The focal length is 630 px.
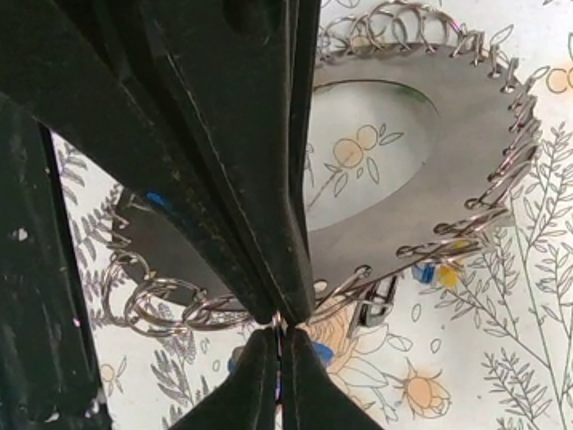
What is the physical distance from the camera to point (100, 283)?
299 mm

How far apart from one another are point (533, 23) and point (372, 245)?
0.433ft

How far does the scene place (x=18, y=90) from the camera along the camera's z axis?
87 mm

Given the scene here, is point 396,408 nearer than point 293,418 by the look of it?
No

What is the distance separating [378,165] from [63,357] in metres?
0.181

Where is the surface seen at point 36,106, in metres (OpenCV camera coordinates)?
(-0.035, -0.015, 0.089)

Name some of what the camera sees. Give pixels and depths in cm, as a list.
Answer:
- yellow-headed key (448,275): 25.1 cm

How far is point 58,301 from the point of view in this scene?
308 millimetres

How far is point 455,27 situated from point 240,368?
181mm

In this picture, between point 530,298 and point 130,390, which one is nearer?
point 530,298

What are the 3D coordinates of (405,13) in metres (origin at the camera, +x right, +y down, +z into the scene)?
(0.047, -0.079, 0.254)

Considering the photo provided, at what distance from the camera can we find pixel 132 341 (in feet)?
0.966

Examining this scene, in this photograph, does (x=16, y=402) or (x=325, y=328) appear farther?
(x=16, y=402)

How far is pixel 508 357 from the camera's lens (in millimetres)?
245

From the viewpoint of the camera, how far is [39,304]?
0.311m

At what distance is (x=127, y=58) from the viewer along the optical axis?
0.086 metres

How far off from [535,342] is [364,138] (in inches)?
4.17

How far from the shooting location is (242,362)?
0.118m
